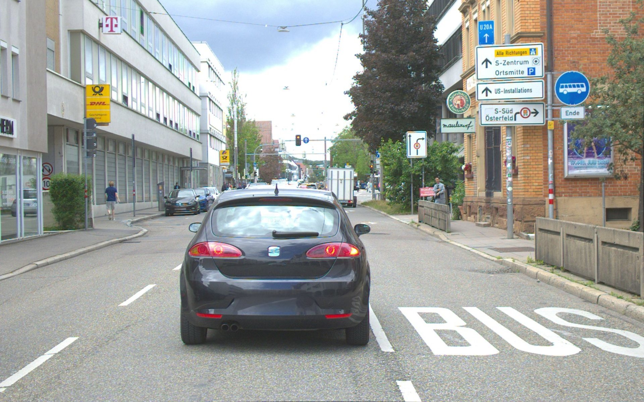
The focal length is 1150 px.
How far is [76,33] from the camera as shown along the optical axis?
160ft

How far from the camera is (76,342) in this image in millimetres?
11495

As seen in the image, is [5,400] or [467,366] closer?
[5,400]

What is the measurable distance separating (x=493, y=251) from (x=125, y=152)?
39041 millimetres

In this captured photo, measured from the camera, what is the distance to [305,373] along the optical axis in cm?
927

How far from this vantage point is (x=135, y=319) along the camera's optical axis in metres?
13.4

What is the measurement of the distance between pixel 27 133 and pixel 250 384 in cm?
2403

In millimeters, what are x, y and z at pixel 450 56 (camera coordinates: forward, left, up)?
(59610, -6758, 7238)

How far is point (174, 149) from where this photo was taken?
7847 cm

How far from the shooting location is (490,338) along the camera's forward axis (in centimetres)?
1166

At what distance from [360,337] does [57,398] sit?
9.20 ft

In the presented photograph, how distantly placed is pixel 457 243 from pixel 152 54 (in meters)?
39.4

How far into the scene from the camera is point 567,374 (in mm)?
9492

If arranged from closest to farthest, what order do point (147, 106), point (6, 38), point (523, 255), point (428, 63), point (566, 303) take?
1. point (566, 303)
2. point (523, 255)
3. point (6, 38)
4. point (428, 63)
5. point (147, 106)

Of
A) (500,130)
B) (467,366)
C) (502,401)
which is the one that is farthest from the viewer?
(500,130)

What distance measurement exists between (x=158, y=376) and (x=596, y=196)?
74.5 feet

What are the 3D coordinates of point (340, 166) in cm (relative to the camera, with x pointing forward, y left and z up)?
(7242, -130, 187)

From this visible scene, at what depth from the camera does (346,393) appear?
8416mm

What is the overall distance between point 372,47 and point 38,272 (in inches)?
1949

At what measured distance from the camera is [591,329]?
12.4 m

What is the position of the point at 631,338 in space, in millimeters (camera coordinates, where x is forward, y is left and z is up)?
(11835, -3206, -1449)

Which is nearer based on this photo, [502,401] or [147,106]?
[502,401]

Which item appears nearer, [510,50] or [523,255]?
[523,255]
